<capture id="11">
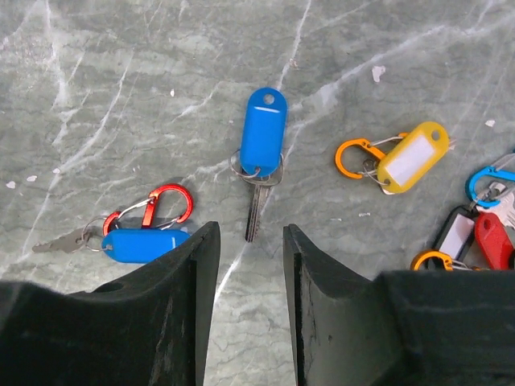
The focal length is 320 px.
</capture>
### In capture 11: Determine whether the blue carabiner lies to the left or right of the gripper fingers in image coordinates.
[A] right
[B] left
A

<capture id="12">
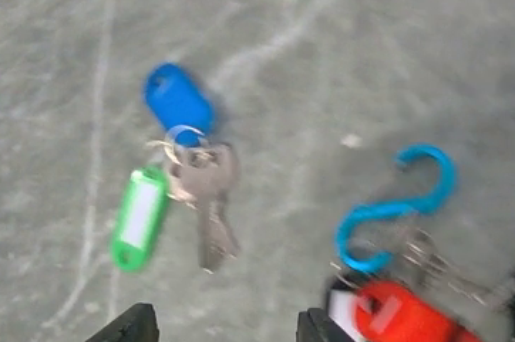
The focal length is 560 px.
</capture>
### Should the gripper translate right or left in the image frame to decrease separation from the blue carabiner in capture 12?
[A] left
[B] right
B

